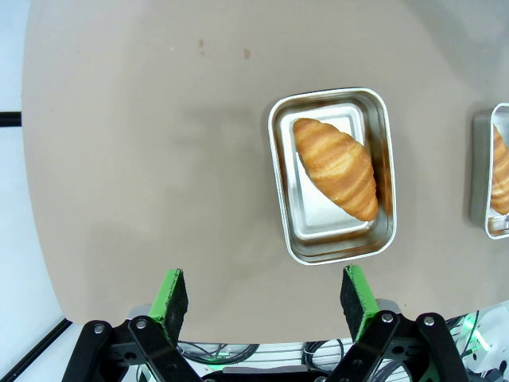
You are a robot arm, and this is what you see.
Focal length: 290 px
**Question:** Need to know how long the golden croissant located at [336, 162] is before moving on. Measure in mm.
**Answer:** 124 millimeters.

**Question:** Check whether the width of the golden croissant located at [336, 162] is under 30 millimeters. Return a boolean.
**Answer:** False

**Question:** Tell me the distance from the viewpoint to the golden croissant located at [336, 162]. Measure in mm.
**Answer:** 293 millimeters.

